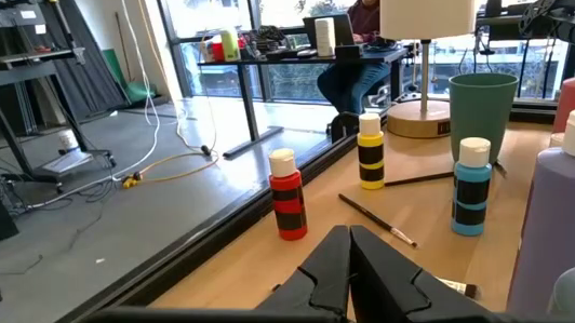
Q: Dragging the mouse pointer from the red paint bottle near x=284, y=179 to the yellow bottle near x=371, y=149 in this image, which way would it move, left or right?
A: right
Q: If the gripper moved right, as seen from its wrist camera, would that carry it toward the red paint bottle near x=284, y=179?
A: no
